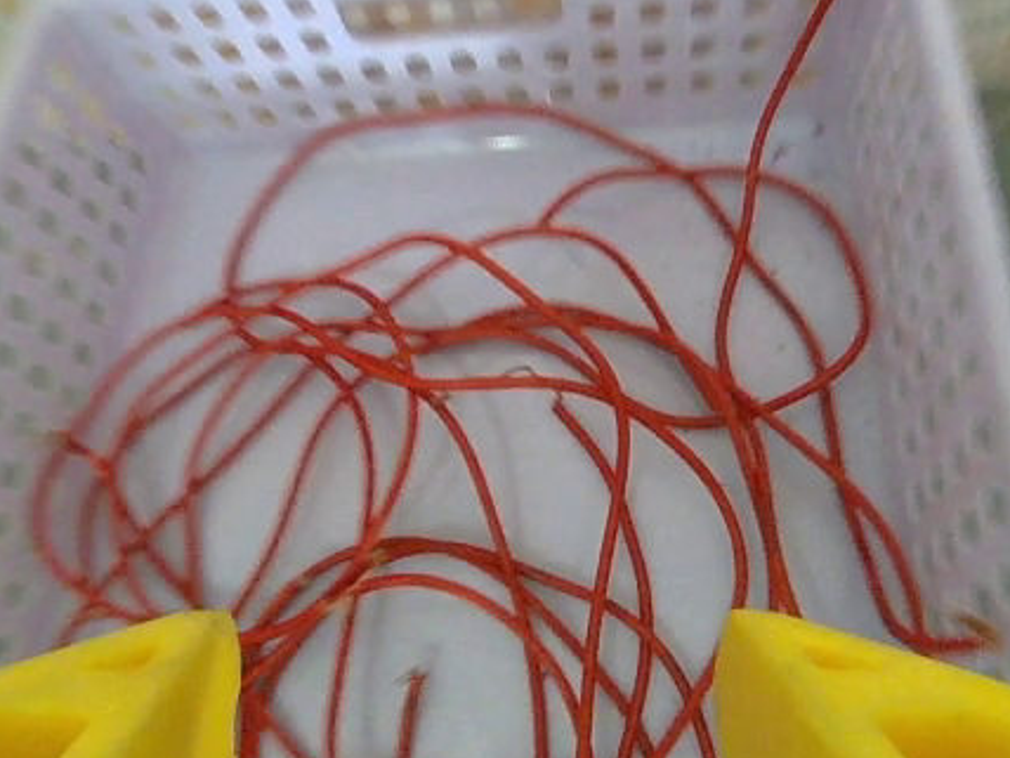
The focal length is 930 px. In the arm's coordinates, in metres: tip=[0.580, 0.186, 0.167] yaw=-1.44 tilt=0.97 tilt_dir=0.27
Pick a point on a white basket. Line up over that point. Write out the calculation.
White basket: pixel (166, 79)
Going straight down, the gripper lands at: (607, 746)
Offset right in the picture ≈ -0.128 m
Offset up in the picture ≈ 0.200 m
Picture right, in the arm's axes = (cos(yaw), sin(yaw)) = (cos(-1.44), sin(-1.44)) = (0.130, -0.991)
Picture up, in the arm's axes = (-sin(yaw), cos(yaw)) = (0.991, 0.130)
Move = offset right × picture right + offset up × picture up = -0.128 × (0.130, -0.991) + 0.200 × (0.991, 0.130) = (0.182, 0.153) m
New position = tip + move = (0.580, 0.186) + (0.182, 0.153) = (0.762, 0.339) m
Distance to move = √(0.182² + 0.153²) = 0.238 m
Lined up already (within 0.02 m)? 0.238 ≥ 0.02, so no
